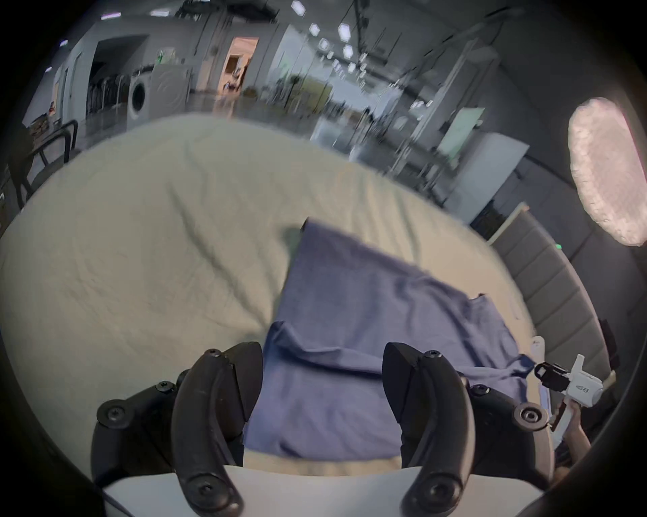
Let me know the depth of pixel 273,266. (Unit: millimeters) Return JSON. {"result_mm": 245}
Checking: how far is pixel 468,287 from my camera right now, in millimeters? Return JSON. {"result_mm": 447}
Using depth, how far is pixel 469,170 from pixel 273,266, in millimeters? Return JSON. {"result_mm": 3784}
